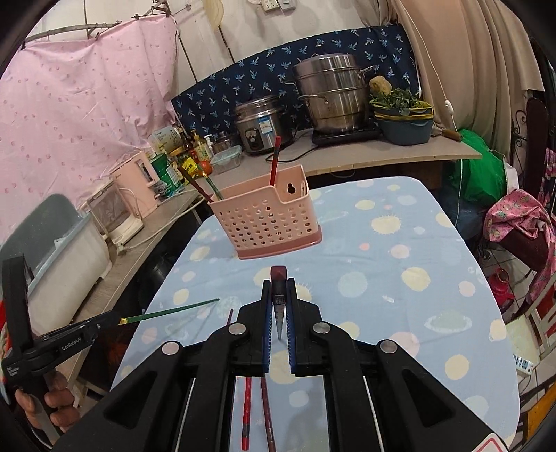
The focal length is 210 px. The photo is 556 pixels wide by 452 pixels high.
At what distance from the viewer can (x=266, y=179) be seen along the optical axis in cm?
41.1

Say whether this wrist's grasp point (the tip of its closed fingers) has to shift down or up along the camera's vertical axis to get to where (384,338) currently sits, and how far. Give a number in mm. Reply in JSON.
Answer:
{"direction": "down", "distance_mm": 99}

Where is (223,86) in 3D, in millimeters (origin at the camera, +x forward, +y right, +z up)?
(998, -323, 842)

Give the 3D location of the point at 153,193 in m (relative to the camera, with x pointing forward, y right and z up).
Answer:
(0.785, -0.531, 0.167)

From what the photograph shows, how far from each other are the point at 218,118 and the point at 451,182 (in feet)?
4.25

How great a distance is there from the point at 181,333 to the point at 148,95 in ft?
4.07

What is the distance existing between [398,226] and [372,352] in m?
0.38

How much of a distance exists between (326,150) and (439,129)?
0.54 m

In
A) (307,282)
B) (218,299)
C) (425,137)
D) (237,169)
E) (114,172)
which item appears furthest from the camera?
(237,169)

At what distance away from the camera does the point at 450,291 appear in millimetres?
234

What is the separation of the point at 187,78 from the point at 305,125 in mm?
865

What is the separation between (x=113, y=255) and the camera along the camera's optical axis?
575mm

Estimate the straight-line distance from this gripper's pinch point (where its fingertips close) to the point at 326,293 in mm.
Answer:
214

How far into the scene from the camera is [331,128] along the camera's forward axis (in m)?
0.75

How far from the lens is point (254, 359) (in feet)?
0.21

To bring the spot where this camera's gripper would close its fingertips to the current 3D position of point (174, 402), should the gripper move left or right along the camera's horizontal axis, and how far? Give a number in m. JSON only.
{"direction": "left", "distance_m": 0.033}

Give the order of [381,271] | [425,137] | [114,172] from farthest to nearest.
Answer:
[114,172], [425,137], [381,271]

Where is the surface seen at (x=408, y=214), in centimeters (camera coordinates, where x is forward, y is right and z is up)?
(39.7, 27.3, 4.1)

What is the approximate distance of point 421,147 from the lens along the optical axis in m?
0.58

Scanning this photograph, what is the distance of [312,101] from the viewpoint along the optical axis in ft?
2.31

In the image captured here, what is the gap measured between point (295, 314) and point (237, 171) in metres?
0.87

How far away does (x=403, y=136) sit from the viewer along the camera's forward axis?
596mm

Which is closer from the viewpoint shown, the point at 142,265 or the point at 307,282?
the point at 307,282

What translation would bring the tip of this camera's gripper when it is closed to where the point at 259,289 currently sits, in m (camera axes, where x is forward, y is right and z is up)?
(0.248, -0.038, -0.064)

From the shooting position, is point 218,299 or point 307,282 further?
point 218,299

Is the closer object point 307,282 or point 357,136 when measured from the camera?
point 307,282

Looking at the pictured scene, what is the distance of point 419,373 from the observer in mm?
45
